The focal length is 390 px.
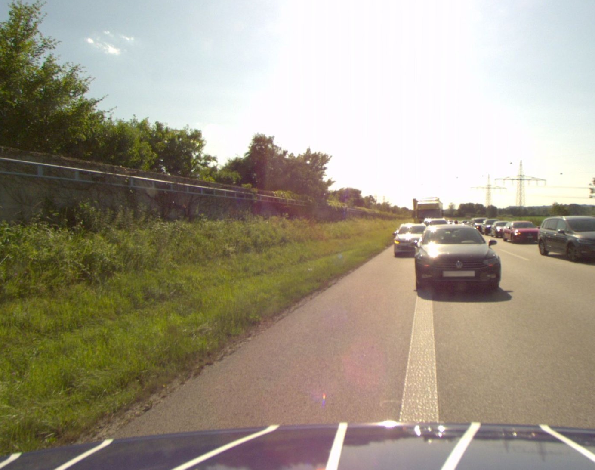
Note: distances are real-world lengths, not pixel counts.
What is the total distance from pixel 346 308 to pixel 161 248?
505 centimetres

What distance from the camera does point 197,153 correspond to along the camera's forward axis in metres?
16.3

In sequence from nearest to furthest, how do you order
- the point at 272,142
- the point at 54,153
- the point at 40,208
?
the point at 40,208
the point at 54,153
the point at 272,142

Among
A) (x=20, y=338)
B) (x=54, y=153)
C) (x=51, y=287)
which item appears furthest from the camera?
(x=54, y=153)

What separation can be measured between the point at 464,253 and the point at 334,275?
14.2 ft

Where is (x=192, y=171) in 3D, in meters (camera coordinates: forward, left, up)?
(15.76, 3.91, 2.48)

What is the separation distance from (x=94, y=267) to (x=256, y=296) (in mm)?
3213

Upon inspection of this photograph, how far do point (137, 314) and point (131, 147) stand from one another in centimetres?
635

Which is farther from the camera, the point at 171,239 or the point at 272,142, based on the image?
the point at 272,142

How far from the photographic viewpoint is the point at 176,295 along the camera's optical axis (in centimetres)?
873

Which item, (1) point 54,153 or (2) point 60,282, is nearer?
(2) point 60,282

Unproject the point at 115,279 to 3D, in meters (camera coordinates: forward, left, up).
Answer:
(8.42, 3.56, -0.88)

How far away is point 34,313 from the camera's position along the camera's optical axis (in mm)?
6495

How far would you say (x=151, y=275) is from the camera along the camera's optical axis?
837cm

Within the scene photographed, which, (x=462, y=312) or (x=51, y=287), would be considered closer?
(x=462, y=312)

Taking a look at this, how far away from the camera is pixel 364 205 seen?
5554 centimetres

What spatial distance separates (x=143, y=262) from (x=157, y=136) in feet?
22.3

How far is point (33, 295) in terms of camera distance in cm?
683

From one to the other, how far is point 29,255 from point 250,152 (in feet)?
59.6

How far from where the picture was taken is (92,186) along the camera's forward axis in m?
9.82

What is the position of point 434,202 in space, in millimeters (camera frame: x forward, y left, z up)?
(37547, -13824, 3270)

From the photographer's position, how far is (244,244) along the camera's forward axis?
13.4 metres

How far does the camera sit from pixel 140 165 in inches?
509
